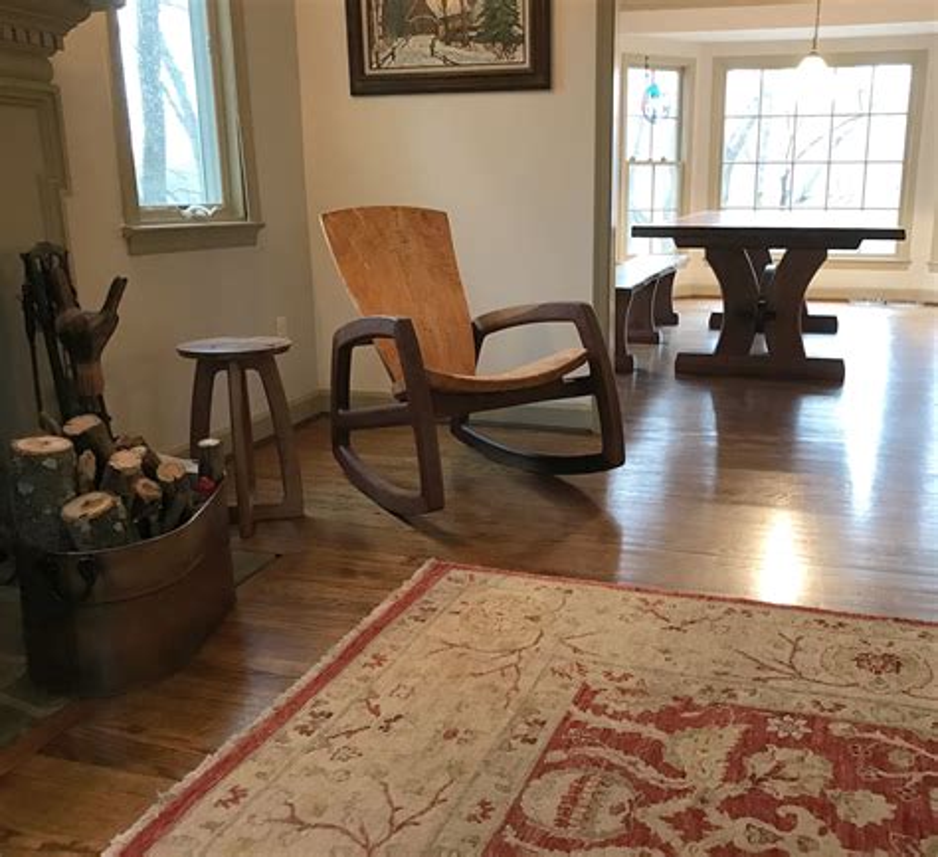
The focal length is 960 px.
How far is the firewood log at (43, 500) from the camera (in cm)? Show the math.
Endpoints: (44, 435), (44, 550)
True size: about 21.8 cm
Apparent size = 550 - 435 = 115 px
Depth = focal length * true size / apparent size = 960 * 21.8 / 115 = 182.0 cm
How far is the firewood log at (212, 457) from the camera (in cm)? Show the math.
Endpoints: (210, 437), (210, 481)
True size: about 10.0 cm
Apparent size = 481 - 437 = 44 px
Depth = focal length * true size / apparent size = 960 * 10.0 / 44 = 218.2 cm
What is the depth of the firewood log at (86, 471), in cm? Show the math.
Endpoints: (86, 450), (86, 492)
True size: about 8.4 cm
Apparent size = 492 - 450 = 42 px
Depth = focal length * true size / apparent size = 960 * 8.4 / 42 = 192.0 cm
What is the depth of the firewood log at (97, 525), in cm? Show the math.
Endpoints: (63, 528), (128, 514)
True size: about 12.5 cm
Apparent size = sqrt((128 - 63)^2 + (528 - 514)^2) = 66 px
Depth = focal length * true size / apparent size = 960 * 12.5 / 66 = 181.8 cm
